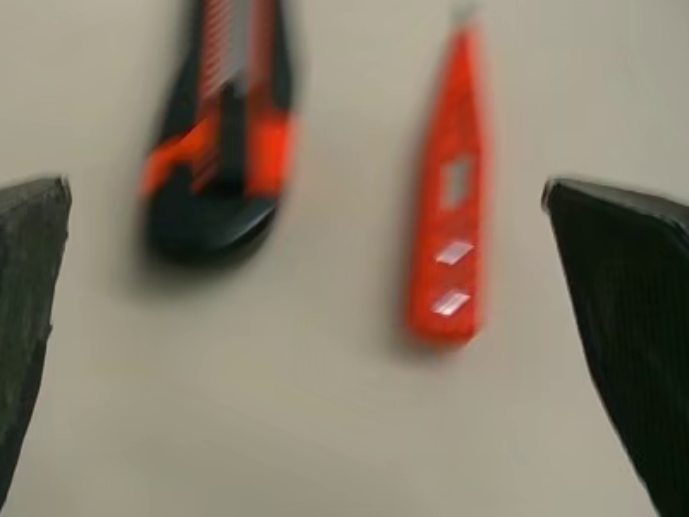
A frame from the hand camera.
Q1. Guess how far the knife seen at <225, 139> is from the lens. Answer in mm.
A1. Approx. 172 millimetres

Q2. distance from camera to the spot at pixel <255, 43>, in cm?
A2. Approx. 18.9 centimetres

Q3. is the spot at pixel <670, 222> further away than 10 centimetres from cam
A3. No

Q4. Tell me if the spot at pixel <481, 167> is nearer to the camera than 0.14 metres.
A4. No

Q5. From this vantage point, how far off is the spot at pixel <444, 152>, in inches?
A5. Approx. 7.4 inches

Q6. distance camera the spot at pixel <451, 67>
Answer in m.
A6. Approx. 0.205 metres

